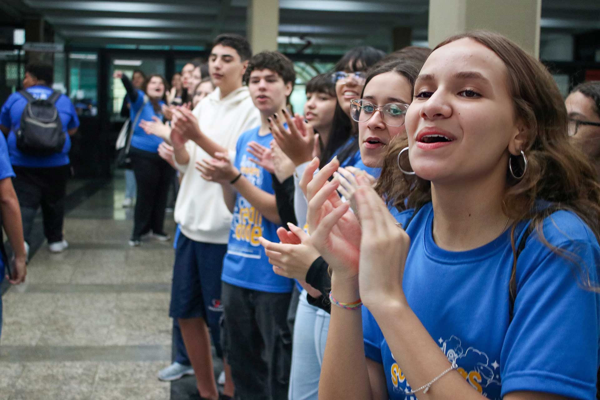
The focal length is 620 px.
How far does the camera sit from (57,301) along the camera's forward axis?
5301 millimetres

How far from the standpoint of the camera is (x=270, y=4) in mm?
7656

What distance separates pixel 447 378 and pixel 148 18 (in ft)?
54.2

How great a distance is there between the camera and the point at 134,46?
20906mm

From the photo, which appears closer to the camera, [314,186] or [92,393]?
[314,186]

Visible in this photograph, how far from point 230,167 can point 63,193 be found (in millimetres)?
4589

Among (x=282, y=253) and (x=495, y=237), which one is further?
(x=282, y=253)

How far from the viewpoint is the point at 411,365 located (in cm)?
104

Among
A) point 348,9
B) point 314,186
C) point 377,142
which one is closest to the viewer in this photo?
point 314,186

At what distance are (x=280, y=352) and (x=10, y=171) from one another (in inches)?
60.9

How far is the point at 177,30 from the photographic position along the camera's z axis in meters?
18.3

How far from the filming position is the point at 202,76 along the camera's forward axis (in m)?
5.34

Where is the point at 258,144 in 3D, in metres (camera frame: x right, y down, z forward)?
(-0.18, -0.24, 2.67)

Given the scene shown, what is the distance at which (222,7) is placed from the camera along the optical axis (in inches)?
555

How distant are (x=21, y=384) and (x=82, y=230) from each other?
483cm

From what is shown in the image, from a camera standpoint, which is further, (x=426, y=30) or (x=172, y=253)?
(x=426, y=30)

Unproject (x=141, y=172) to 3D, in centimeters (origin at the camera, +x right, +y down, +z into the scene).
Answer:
(-180, -31, 708)

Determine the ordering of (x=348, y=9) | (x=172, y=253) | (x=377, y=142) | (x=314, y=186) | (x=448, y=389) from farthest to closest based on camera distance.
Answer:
1. (x=348, y=9)
2. (x=172, y=253)
3. (x=377, y=142)
4. (x=314, y=186)
5. (x=448, y=389)

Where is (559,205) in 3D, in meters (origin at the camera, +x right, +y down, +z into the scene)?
(0.46, 0.01, 1.10)

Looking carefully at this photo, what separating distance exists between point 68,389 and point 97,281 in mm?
2372

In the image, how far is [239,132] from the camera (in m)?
3.48

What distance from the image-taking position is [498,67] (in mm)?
1112

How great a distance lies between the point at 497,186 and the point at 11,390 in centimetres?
339
